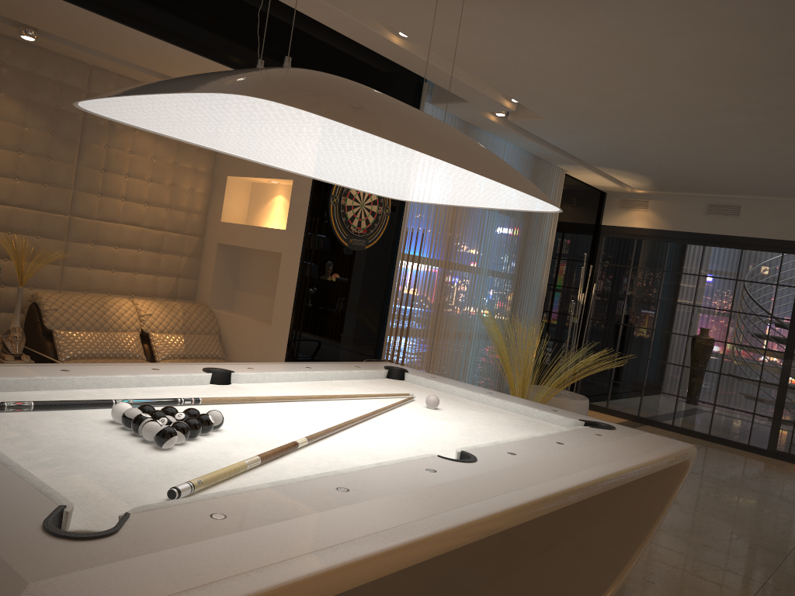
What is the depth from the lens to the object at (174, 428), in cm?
185.2
